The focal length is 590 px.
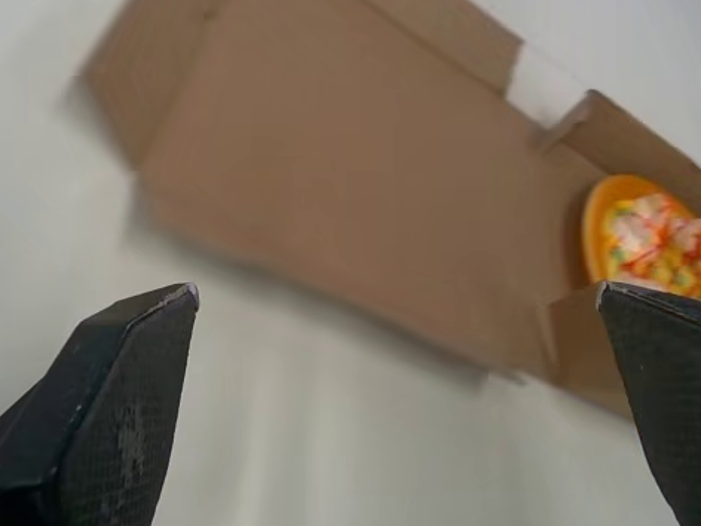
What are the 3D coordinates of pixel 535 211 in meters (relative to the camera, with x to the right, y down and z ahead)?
(0.104, -0.029, 0.328)

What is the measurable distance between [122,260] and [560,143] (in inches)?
11.49

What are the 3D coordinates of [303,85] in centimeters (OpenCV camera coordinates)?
(-2.2, -8.2, 26.7)

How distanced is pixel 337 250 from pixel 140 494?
164 millimetres

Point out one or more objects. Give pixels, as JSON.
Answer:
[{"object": "box", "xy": [361, 199]}]

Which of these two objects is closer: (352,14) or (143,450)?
(143,450)

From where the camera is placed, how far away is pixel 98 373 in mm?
66

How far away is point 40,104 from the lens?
0.621 feet

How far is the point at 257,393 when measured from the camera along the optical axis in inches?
7.63

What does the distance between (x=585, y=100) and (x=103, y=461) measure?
1.160 ft

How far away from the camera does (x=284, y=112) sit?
25.2 centimetres

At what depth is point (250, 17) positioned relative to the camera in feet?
0.87

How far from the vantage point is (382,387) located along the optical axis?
220mm

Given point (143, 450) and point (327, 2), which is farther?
point (327, 2)

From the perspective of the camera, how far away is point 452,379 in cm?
24.1

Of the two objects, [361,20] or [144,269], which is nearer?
[144,269]

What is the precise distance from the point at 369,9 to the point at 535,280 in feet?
0.57

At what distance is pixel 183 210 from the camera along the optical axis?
20.2cm
